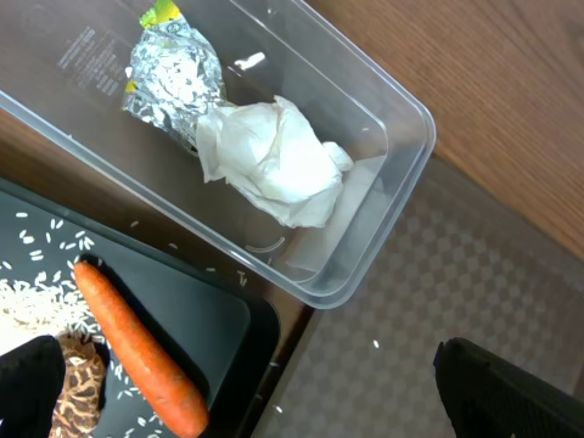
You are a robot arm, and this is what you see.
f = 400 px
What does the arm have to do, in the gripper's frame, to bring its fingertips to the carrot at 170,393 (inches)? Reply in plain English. Approximately 2.1 inches left, 5.5 inches down and 4.2 inches forward.
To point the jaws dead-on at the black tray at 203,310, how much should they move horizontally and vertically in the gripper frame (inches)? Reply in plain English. The in-plane displacement from the gripper axis to the black tray at 203,310 amounts to 1.4 inches left and 4.5 inches down.
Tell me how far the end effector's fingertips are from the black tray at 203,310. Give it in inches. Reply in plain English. The fingertips are 7.7 inches from the black tray at 203,310.
